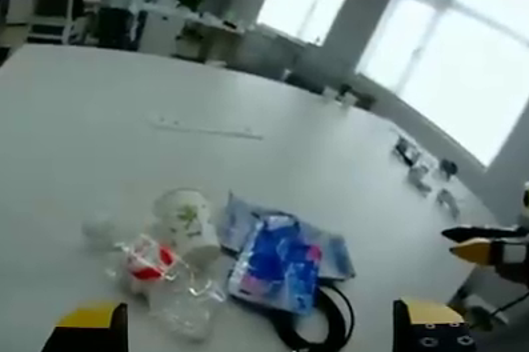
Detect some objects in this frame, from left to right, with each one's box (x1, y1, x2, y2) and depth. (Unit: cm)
clear plastic bag: [83, 220, 227, 341]; 28.0 cm
white paper cup: [153, 188, 220, 268]; 31.8 cm
blue plastic packet: [228, 215, 321, 315]; 33.6 cm

